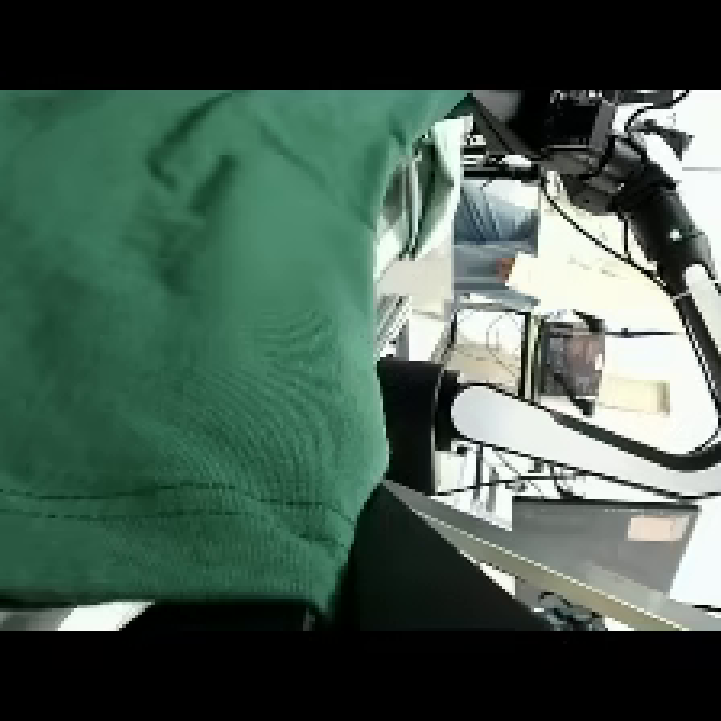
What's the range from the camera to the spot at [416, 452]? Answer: 30 inches.
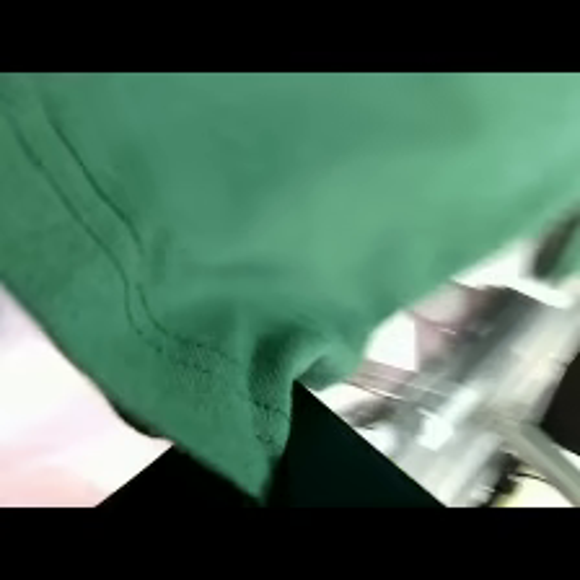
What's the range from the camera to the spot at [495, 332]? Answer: 19 inches.
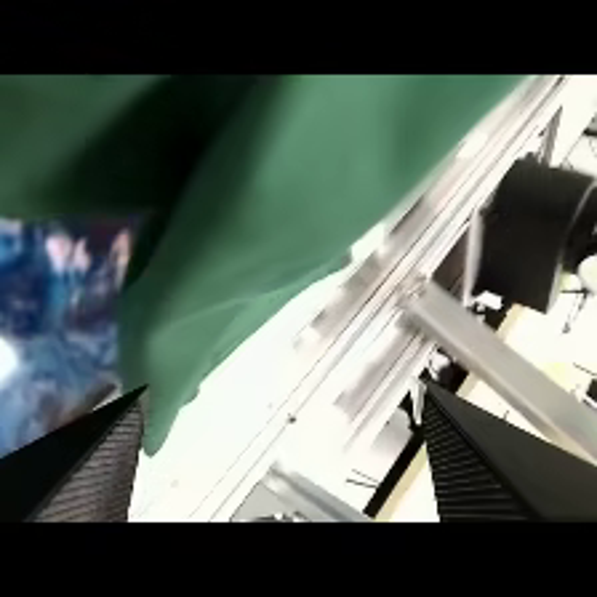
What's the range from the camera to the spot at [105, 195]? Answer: 9 inches.
